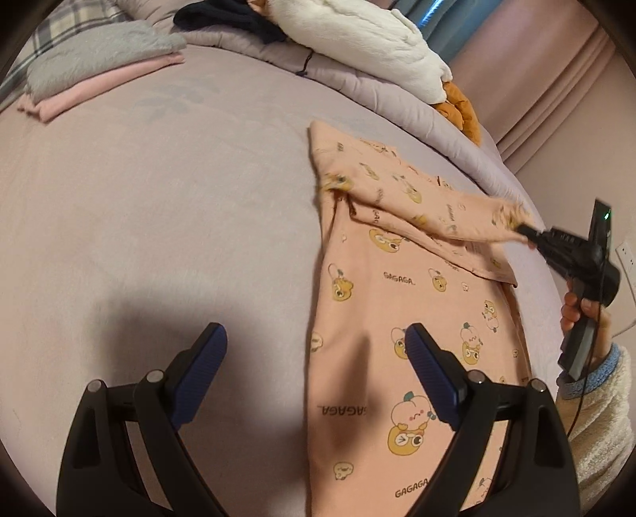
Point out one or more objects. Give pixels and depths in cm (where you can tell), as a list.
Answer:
- white plush toy [357, 36]
- rolled duvet [357, 85]: 40.9 cm
- bed [159, 199]: 13.8 cm
- peach shirt [398, 318]: 17.2 cm

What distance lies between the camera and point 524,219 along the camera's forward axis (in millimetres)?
244

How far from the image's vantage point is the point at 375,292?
6.86 inches

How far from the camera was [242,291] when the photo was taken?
0.13 meters

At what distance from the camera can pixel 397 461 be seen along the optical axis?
0.11 meters

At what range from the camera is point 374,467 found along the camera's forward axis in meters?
0.10

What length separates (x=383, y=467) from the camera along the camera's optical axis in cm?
10.5

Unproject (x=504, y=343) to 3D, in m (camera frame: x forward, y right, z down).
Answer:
(0.229, 0.232, 0.103)

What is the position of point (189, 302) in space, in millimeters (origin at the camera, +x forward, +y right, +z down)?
(117, -69, 22)

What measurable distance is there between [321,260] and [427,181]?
0.867ft

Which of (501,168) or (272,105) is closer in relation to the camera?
(272,105)

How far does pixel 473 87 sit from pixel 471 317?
4.498 feet

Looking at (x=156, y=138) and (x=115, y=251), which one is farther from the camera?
(x=156, y=138)

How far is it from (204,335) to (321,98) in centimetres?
42.2

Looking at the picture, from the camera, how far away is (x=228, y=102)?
0.778 feet

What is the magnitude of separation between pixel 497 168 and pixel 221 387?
756 millimetres

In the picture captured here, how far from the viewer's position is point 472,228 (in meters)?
0.26

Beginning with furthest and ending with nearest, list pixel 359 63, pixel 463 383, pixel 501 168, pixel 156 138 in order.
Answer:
pixel 501 168 → pixel 359 63 → pixel 156 138 → pixel 463 383
